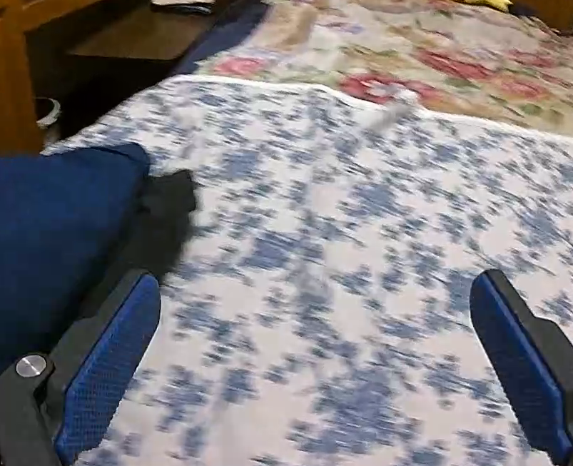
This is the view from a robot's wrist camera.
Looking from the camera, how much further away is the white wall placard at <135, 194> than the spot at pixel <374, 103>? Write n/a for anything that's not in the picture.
n/a
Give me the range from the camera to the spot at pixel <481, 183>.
22.1 in
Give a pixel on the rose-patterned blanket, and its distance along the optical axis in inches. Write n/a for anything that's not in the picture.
<439, 53>, 42.0 in
